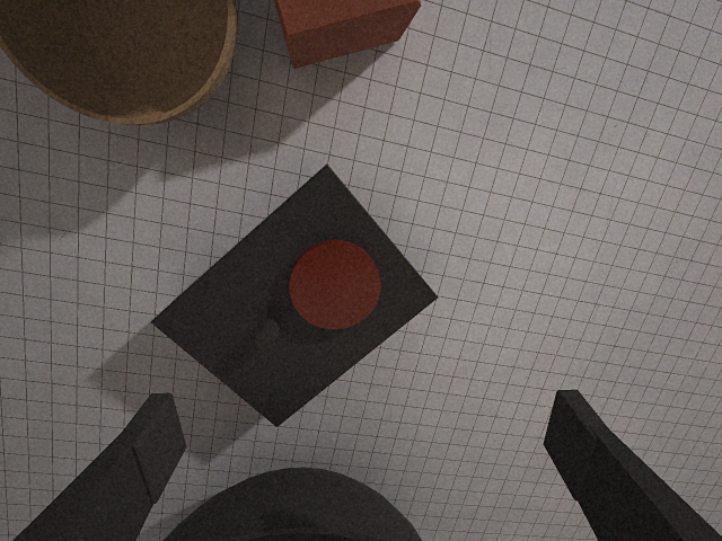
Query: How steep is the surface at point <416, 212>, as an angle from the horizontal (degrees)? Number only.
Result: 0
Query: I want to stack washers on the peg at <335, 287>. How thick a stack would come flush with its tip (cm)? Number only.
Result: 0.7
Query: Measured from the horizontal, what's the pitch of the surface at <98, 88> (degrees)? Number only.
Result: 56
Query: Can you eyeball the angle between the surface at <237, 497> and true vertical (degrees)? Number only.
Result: 19
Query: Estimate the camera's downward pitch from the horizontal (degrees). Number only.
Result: 72
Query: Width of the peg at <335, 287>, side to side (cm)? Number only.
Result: 4.0
